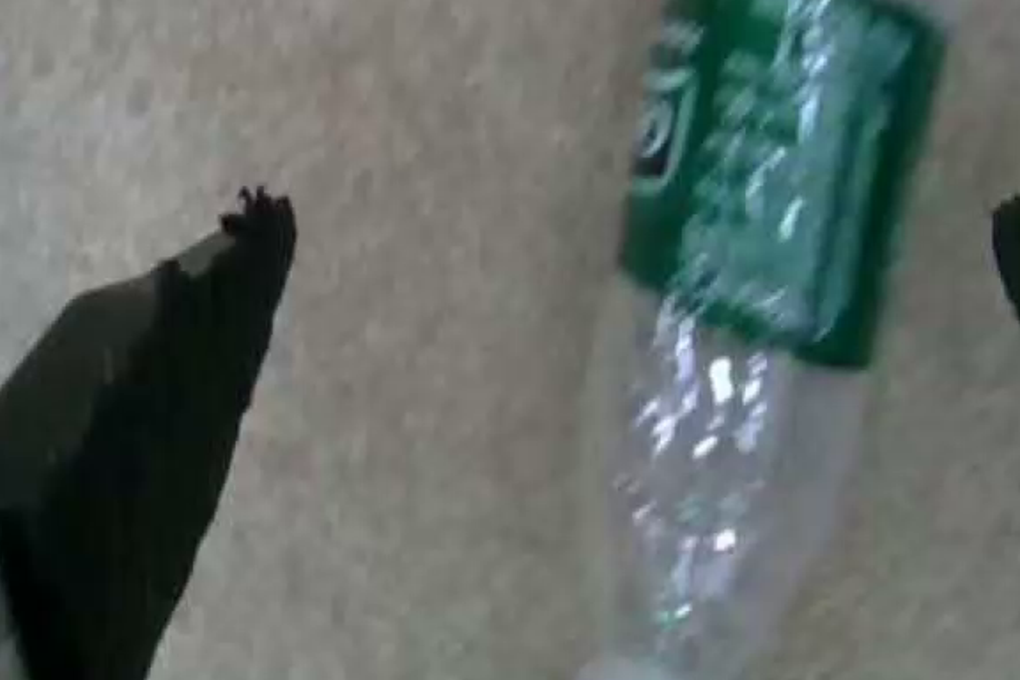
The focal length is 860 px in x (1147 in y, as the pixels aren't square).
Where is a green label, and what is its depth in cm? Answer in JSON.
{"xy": [790, 80], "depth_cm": 16.2}
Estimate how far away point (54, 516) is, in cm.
7.3
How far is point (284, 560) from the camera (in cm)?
23.9
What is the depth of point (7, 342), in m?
0.252
